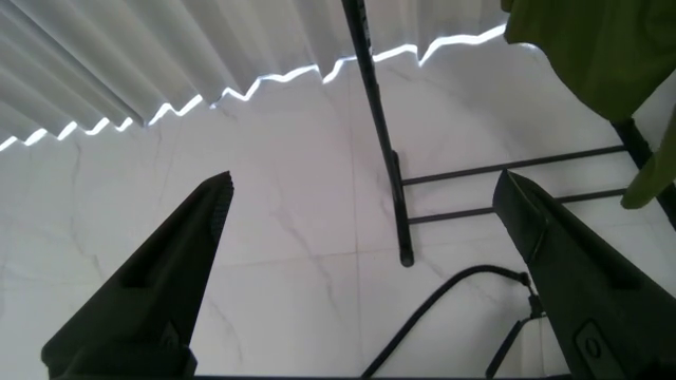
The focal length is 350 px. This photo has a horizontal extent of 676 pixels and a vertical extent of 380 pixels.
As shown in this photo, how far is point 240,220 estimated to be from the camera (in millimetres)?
1237

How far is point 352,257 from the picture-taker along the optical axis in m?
1.069

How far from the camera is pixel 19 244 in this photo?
56.76 inches

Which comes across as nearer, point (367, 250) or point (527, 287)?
point (527, 287)

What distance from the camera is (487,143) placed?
45.27 inches

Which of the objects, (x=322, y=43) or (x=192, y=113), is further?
(x=192, y=113)

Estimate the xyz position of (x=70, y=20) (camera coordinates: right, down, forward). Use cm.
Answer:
(-93.9, -60.1, 120.6)

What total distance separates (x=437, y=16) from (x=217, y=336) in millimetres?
1376

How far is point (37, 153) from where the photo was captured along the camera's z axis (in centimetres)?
171.2

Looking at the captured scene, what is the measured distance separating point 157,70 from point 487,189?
1.348m

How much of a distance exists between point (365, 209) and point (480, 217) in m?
0.350

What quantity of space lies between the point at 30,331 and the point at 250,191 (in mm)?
924

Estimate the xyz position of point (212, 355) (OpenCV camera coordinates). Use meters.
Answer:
(-0.369, 0.493, 1.024)

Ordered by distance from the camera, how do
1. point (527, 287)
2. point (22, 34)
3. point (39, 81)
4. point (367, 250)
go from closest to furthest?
1. point (527, 287)
2. point (367, 250)
3. point (22, 34)
4. point (39, 81)

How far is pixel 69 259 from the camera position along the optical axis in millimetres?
1340

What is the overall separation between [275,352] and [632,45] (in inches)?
40.32

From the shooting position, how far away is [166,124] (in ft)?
5.207

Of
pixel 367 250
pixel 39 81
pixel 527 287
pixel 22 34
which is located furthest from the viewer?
pixel 39 81

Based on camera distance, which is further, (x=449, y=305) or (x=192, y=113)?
(x=192, y=113)

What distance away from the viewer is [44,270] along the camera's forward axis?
52.74 inches

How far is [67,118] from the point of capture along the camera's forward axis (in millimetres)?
1678

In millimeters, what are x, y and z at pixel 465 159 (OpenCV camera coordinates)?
(426, -101, 1140)

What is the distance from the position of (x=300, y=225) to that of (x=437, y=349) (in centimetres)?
55.9
